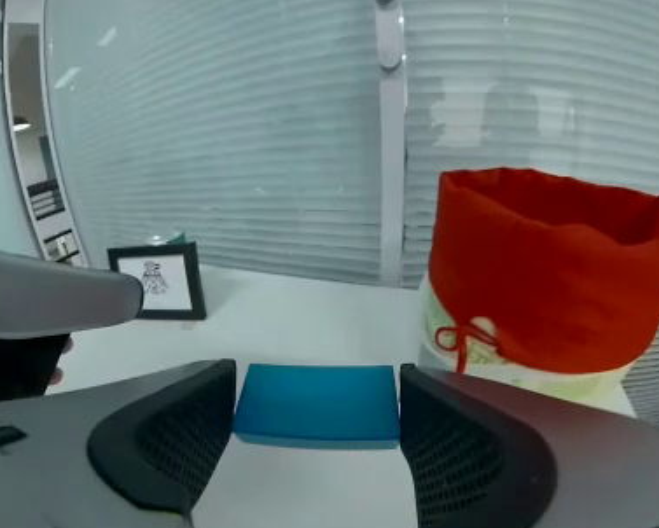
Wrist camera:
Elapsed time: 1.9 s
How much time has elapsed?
1.9 s
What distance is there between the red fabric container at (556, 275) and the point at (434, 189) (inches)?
11.7
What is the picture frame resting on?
A white surface.
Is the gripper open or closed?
The gripper is partly open, with its fingers closed around a blue block.
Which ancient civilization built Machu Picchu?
Machu Picchu was built by the Inca civilization in the 15th century.
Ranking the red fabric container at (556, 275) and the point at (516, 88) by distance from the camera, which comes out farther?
point at (516, 88)
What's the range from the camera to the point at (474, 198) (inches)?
5.1
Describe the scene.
A gripper holds a blue block above a white surface. A red fabric bag or basket with a tied cord stands on the right, and a black-framed drawing sits on the left. Behind them are glass panels with horizontal blinds.
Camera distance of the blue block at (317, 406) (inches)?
3.7
